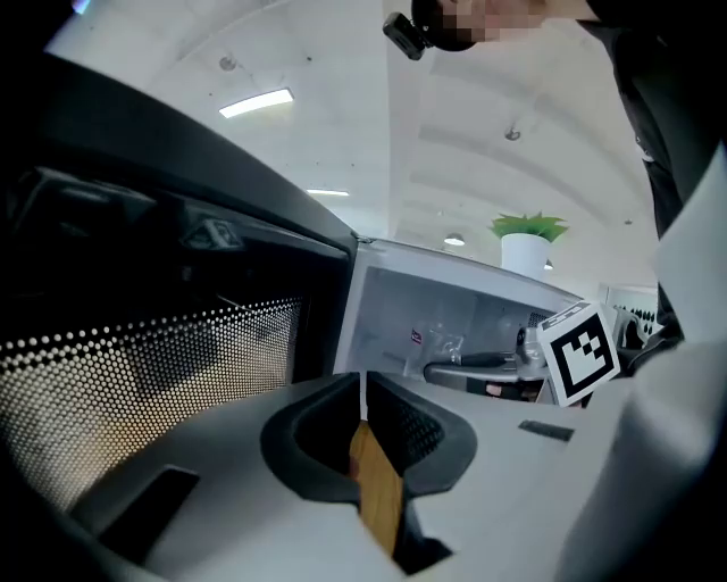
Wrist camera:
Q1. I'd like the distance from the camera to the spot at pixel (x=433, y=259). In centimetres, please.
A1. Roughly 18.2 cm.

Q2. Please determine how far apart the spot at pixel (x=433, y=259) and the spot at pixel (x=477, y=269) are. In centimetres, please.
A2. Roughly 5.5 cm.

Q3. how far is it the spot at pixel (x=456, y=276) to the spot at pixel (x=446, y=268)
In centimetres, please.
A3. Roughly 1.4 cm.

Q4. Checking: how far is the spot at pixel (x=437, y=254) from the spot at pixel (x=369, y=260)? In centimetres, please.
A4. Roughly 7.7 cm.

